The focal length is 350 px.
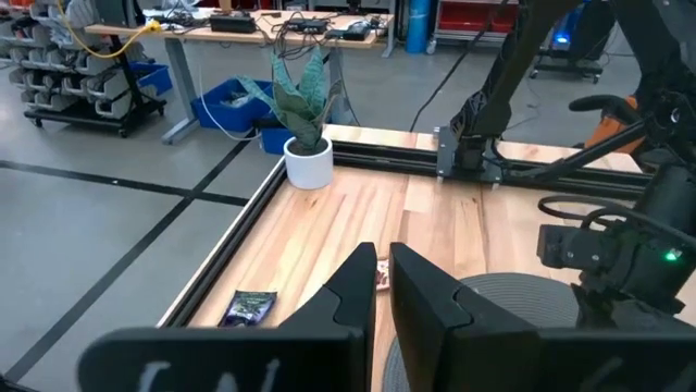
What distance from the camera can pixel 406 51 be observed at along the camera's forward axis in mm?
4278

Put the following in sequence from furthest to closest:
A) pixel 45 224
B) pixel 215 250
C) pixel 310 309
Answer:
pixel 45 224 → pixel 215 250 → pixel 310 309

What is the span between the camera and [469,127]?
25.24 inches

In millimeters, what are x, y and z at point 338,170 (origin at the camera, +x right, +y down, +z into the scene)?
(-26, -61, 750)

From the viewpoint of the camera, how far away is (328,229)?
60.8cm

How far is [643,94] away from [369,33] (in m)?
1.81

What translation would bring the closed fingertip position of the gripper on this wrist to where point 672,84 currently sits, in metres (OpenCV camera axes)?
(0.246, -0.110, 0.168)

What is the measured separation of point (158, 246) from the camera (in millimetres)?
1772

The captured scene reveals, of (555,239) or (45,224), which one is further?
(45,224)

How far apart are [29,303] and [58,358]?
0.39 meters

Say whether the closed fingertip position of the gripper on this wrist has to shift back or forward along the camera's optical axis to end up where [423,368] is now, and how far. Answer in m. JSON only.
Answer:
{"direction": "back", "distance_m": 0.037}

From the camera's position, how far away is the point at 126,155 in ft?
8.23

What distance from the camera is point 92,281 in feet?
5.26

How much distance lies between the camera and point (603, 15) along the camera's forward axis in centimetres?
317.5

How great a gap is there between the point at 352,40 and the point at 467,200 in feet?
4.72

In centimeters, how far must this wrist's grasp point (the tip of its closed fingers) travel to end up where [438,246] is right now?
48.3

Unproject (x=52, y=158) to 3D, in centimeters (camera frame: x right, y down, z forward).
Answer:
(-212.7, -29.0, 248.2)

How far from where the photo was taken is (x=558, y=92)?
3.21 m

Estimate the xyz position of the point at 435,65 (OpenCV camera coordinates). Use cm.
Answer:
(93.2, -146.7, 386.6)

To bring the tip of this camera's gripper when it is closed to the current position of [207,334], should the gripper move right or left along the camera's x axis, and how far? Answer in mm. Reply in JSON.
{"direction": "left", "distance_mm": 25}

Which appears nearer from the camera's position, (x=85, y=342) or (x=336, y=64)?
(x=85, y=342)

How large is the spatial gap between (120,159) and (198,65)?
147.7 cm

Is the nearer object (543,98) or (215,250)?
(215,250)

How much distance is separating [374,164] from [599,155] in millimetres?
412

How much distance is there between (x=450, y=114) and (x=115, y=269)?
98.83 inches

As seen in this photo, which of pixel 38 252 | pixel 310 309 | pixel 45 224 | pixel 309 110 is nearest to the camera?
pixel 310 309

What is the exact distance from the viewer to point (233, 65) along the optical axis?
3.56 metres
